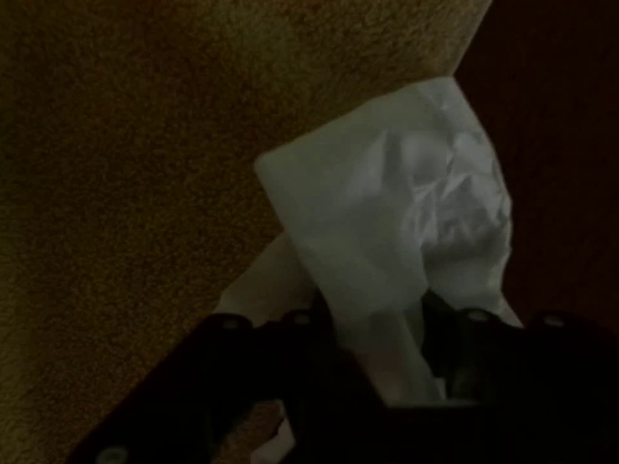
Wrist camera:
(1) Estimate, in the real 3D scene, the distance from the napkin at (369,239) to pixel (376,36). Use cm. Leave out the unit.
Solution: 8.2
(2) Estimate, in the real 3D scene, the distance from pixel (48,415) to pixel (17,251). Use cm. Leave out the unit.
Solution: 6.2
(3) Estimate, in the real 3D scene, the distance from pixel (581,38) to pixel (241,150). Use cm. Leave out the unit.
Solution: 12.9
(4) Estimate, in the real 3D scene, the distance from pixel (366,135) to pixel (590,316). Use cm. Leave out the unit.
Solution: 11.0
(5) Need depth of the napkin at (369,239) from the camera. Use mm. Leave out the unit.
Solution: 130
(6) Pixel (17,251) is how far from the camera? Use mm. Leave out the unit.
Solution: 169
